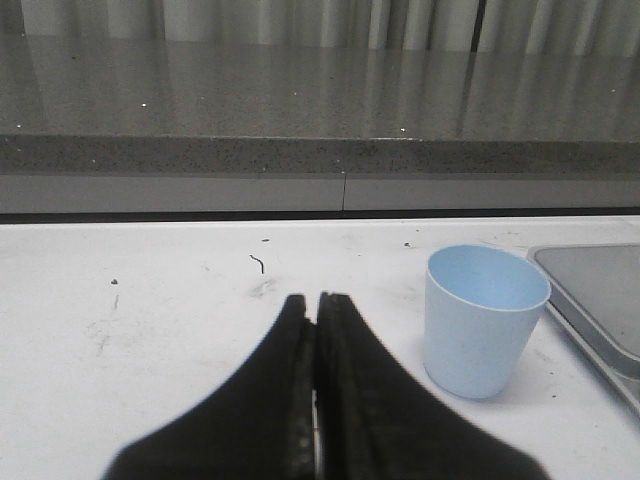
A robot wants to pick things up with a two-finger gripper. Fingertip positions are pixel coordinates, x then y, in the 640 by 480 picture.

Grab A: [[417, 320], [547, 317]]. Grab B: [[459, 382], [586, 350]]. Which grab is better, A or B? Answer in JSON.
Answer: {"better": "A", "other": "slips"}

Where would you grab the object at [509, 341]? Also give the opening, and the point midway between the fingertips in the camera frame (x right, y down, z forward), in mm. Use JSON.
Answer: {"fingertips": [[410, 291], [551, 331]], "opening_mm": 90, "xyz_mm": [104, 62, 327]}

